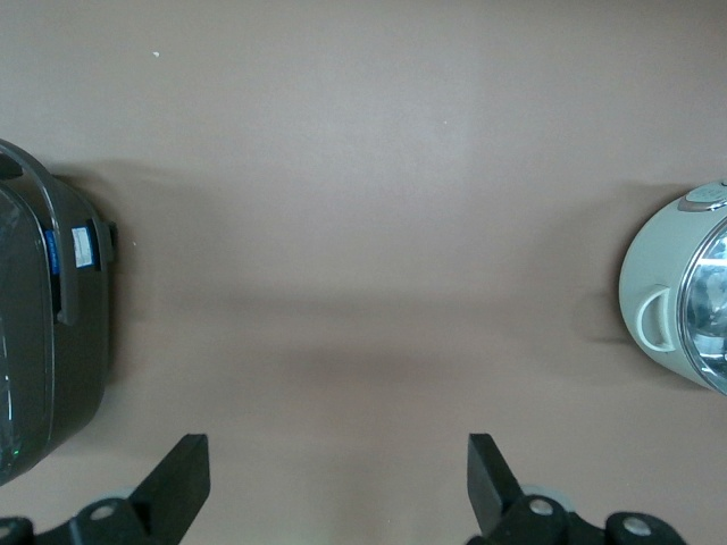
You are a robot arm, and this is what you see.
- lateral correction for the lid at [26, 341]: left
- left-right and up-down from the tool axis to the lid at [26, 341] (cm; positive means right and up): -32.4, -2.4
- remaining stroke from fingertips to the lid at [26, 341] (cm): 26.2
